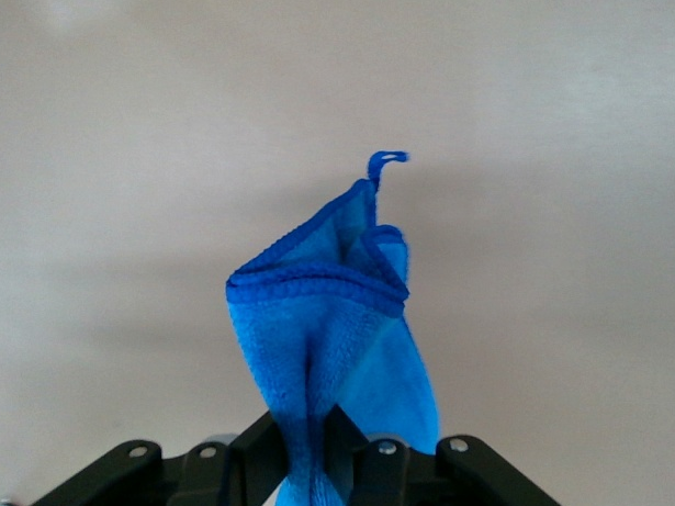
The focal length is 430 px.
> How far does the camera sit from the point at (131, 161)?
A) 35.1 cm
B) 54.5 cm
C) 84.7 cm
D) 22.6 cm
B
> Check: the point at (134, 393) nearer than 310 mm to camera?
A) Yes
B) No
B
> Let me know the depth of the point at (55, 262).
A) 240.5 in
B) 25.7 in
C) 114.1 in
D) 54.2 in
B
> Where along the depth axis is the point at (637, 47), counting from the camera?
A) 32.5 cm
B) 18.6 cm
A
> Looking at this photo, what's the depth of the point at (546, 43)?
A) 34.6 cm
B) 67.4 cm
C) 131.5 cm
A
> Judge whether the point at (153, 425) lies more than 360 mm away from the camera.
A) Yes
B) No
A
